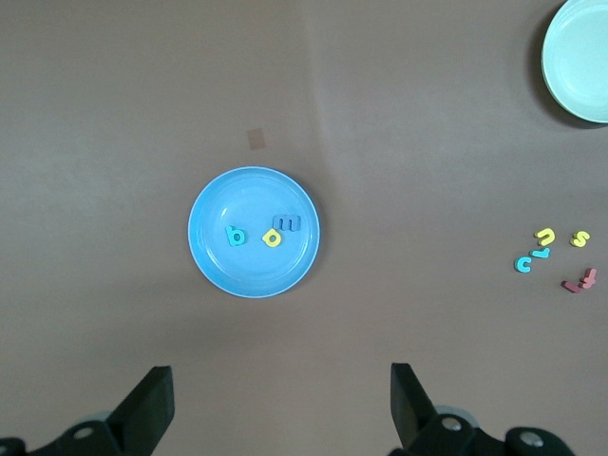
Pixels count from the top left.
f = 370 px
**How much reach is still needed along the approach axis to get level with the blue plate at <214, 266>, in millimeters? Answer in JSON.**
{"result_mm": 404}

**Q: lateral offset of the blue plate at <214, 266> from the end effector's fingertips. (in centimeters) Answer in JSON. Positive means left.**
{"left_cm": 13.4}

